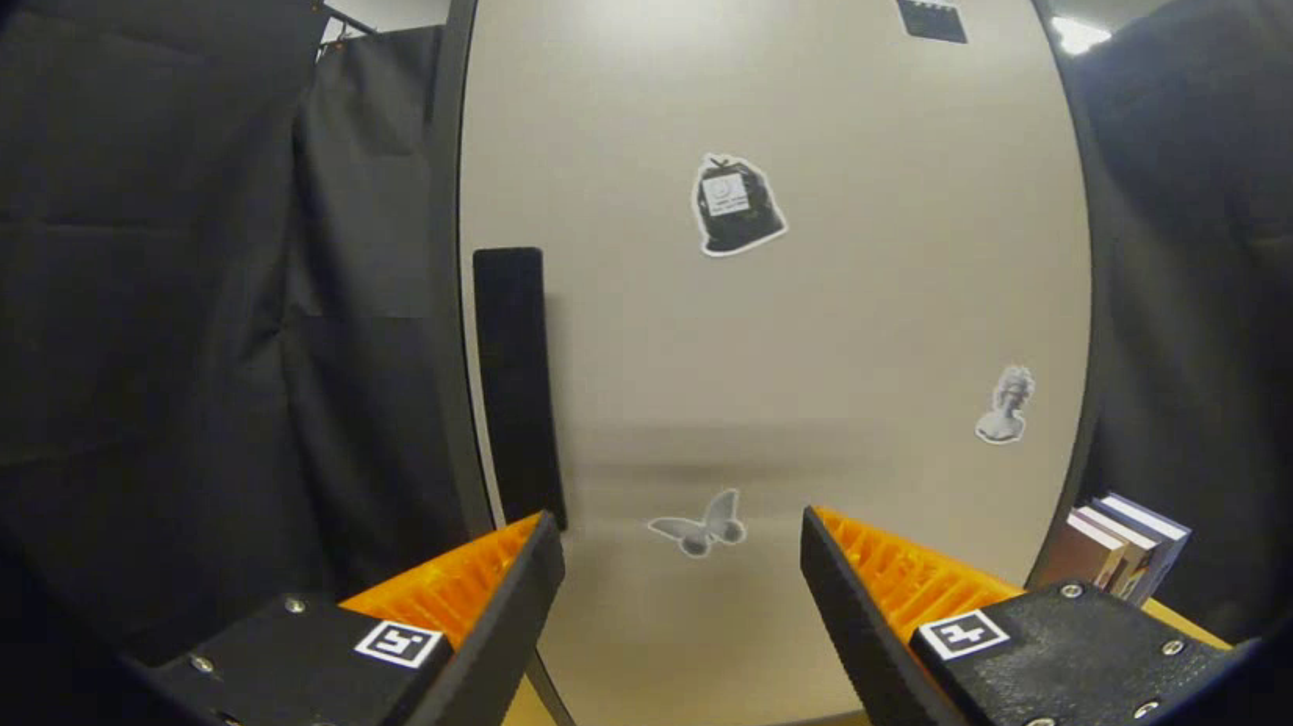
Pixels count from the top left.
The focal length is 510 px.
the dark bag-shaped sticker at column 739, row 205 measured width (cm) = 4
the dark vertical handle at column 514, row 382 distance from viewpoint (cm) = 23
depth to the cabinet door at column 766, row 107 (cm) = 24
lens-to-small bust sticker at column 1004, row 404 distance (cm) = 25
